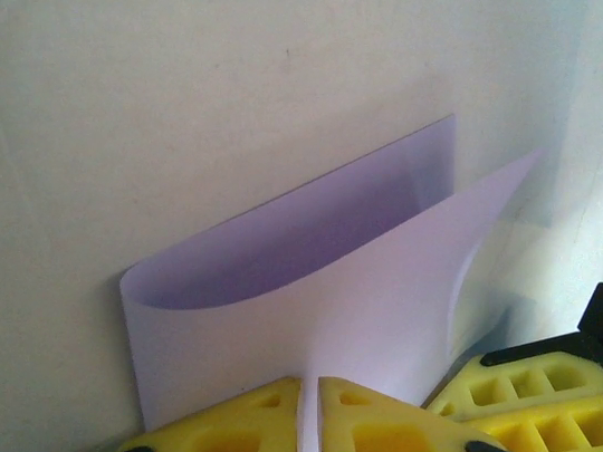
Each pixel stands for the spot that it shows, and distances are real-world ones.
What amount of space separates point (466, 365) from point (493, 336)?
1.30 inches

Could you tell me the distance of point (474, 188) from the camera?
0.134 m

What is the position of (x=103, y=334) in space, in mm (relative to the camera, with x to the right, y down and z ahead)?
(-28, 15, 60)

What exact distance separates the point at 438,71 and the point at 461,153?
2.7cm

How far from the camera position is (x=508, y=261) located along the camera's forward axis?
0.564 ft

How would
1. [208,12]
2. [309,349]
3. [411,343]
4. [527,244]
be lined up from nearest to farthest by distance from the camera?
[208,12] < [309,349] < [411,343] < [527,244]

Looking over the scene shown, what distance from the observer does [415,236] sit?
11.6 centimetres

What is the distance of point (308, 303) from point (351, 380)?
31 mm

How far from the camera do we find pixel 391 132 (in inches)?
3.84

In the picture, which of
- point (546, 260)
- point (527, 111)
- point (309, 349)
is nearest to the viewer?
point (309, 349)

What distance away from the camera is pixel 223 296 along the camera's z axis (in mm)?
74

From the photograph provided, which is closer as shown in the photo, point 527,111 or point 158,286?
point 158,286

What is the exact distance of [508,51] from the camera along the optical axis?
130 millimetres

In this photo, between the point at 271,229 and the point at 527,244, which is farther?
the point at 527,244

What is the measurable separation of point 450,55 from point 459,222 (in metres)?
0.049

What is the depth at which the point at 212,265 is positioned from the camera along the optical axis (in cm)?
7.1

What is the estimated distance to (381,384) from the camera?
121 mm

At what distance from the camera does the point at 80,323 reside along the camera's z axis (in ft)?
0.190

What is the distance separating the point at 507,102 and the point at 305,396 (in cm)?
11.0

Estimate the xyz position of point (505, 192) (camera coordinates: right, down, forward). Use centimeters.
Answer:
(7.1, -1.2, 15.3)

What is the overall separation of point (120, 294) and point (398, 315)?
0.079m

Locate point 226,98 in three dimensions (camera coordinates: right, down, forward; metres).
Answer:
(-0.011, -0.019, 0.066)

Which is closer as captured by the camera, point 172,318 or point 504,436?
point 172,318
